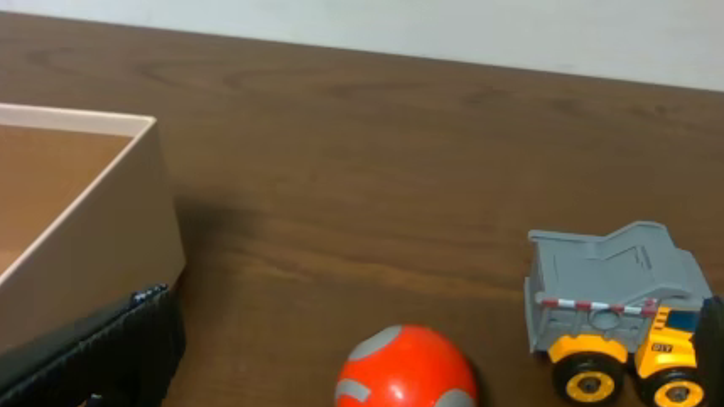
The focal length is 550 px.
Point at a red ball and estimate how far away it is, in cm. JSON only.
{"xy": [405, 385], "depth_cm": 20.9}
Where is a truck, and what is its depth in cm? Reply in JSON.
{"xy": [618, 313], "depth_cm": 24.2}
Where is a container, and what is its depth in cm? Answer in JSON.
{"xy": [66, 228], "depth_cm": 21.8}
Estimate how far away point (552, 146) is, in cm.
47.5
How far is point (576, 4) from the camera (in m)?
0.565
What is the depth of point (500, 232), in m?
0.373
